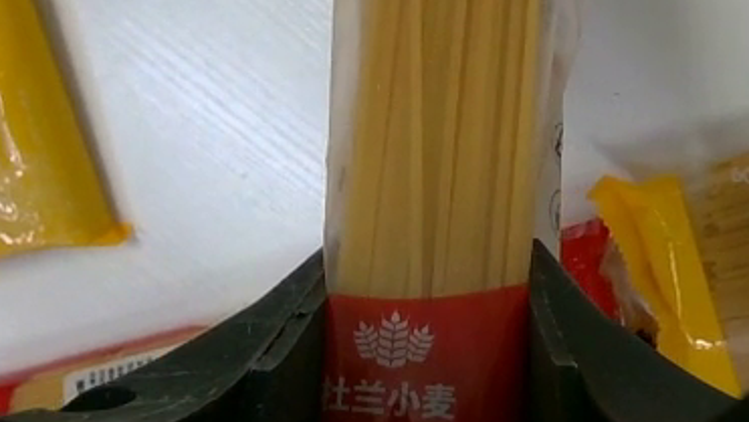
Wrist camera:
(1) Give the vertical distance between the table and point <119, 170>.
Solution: 0.0 cm
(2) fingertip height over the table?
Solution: 12.2 cm
